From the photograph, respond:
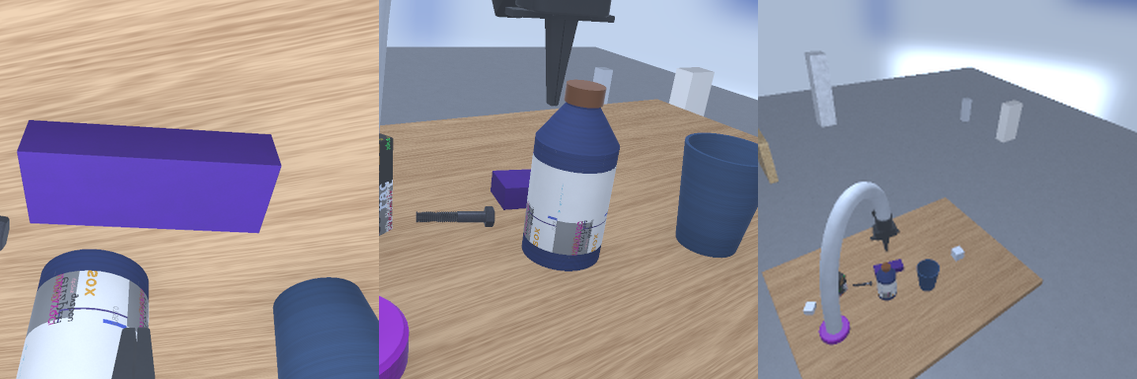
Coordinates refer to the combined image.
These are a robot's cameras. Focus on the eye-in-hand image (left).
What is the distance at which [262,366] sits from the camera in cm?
35.0

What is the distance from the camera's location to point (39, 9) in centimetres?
15.4

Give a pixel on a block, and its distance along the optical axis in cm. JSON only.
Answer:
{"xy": [147, 177], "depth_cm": 18.0}

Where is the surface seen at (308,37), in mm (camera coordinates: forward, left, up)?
(168, -45, 58)

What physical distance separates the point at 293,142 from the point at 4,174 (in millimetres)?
136

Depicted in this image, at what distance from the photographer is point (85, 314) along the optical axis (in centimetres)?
21.3

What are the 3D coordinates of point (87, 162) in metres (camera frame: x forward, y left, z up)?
(0.173, 0.041, 0.011)

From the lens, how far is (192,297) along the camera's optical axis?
0.922 feet

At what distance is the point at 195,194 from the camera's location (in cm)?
18.8

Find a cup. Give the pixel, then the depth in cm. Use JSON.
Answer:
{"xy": [331, 334], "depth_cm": 24.0}

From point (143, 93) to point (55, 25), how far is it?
43 mm

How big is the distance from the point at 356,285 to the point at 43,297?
18.9cm

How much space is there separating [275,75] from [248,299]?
0.517ft

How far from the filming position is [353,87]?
0.184 meters

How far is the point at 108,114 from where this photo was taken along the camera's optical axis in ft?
0.609

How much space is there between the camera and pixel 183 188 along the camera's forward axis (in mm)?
186
